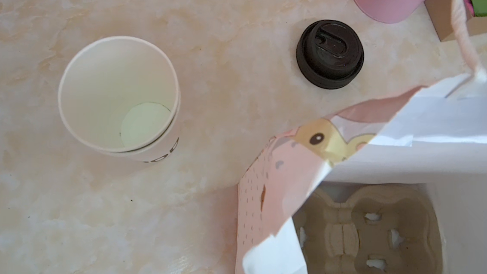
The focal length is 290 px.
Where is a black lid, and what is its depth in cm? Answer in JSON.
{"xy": [329, 47], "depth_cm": 37.2}
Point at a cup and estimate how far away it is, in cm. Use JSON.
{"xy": [120, 98], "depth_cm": 29.3}
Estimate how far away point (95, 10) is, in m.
0.371
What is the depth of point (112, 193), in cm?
32.0
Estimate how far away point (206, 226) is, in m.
0.325
